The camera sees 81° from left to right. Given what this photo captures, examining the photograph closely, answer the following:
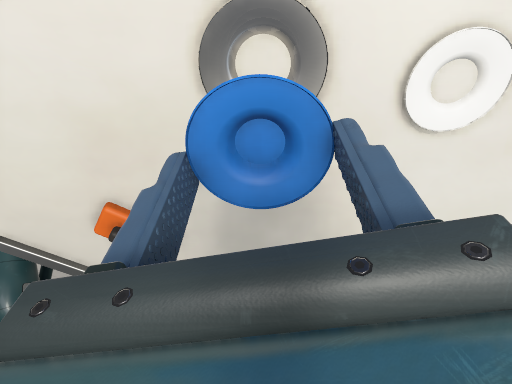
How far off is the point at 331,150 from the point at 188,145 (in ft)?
0.226

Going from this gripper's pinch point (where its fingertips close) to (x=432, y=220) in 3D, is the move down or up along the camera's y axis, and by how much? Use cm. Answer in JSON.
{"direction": "down", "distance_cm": 2.6}

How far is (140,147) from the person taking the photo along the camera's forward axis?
314 millimetres

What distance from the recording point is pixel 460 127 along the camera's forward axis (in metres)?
0.290

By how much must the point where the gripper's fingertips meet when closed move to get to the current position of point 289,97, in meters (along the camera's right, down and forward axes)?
(0.012, -0.022, -0.021)

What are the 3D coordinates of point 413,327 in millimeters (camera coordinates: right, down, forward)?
(25, 21, 47)

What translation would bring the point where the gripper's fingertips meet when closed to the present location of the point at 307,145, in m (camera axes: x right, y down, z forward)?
(0.022, -0.003, -0.007)

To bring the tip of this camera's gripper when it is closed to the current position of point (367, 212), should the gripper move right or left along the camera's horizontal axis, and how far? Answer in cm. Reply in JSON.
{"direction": "right", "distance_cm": 3.3}

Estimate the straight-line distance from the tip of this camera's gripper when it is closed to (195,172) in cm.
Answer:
3.5

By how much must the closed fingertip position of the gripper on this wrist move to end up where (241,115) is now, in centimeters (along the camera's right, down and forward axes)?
(-0.9, -1.6, -1.4)

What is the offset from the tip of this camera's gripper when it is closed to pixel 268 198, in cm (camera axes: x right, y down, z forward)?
(0.4, 2.3, 1.2)

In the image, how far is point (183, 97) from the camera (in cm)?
28.3

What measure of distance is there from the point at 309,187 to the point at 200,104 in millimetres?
69

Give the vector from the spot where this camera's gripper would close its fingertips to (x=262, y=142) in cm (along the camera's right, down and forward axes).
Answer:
(0.1, -0.6, 0.2)

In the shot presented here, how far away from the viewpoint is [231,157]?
6.08 inches

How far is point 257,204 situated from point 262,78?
67 millimetres

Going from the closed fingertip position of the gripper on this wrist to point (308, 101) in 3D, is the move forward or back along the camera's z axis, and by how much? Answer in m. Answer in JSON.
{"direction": "back", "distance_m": 0.020}

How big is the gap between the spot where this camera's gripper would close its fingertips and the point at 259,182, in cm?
1.6

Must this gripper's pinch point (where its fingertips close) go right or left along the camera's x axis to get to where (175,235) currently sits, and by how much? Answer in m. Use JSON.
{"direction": "left", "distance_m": 0.035}

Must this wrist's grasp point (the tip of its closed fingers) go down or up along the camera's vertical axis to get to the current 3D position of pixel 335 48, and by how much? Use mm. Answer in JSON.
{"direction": "up", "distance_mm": 103}
